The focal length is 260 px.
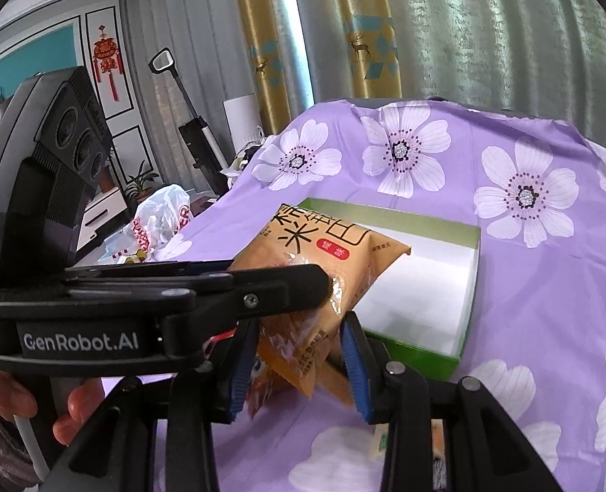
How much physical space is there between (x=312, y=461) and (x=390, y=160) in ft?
1.824

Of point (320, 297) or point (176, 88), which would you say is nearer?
point (320, 297)

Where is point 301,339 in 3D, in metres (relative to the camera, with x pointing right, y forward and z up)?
(-0.001, 0.107, -0.040)

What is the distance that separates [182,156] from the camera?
72.55 inches

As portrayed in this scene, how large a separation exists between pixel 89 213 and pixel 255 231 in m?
1.866

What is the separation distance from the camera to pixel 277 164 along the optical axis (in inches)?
26.99

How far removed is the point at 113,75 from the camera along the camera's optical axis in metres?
1.428

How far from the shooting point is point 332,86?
94.1 cm

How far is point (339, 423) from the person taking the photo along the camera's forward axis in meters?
0.188

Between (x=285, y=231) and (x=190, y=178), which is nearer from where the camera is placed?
(x=285, y=231)

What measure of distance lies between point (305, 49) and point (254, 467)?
1.222 meters

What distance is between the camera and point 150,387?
0.207 feet

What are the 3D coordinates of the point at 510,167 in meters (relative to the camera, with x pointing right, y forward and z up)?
(0.405, 0.367, 0.156)

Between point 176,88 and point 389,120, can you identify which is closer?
point 389,120

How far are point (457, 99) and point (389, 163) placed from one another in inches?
20.78

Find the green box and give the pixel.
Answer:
(464, 314)

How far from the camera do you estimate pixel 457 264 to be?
31.3 cm

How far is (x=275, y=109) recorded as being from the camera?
114.5 cm
